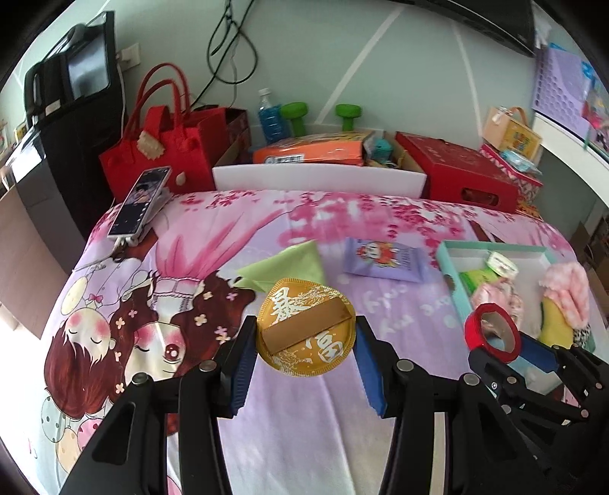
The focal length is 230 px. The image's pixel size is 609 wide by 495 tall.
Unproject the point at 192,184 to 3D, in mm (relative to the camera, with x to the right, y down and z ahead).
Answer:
(-229, -160, 423)

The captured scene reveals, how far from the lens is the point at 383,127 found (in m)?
0.592

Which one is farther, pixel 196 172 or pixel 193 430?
pixel 196 172

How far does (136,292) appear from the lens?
235mm

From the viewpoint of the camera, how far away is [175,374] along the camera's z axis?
0.592ft

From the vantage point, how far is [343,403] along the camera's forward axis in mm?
169

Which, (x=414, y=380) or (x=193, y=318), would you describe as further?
(x=193, y=318)

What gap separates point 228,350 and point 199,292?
0.602ft

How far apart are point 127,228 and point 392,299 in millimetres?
392

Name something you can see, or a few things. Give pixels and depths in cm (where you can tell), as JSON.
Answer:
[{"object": "white bin", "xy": [320, 177], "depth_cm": 40.0}, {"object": "red handbag", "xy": [160, 152], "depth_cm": 37.5}, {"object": "red box", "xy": [457, 171], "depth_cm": 42.1}, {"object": "blue bottle", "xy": [268, 114], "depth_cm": 52.8}, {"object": "red tape roll", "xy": [493, 335]}, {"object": "stand", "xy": [157, 207]}]

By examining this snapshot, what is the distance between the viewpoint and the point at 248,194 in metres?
0.384

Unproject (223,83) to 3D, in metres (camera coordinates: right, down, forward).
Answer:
(-0.228, -0.506, 0.493)

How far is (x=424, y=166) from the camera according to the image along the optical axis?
0.451 m

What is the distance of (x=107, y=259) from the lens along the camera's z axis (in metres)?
0.261

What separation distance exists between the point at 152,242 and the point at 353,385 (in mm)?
328

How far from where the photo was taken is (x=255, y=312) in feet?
0.756

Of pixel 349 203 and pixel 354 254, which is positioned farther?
pixel 349 203

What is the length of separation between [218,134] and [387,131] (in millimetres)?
491
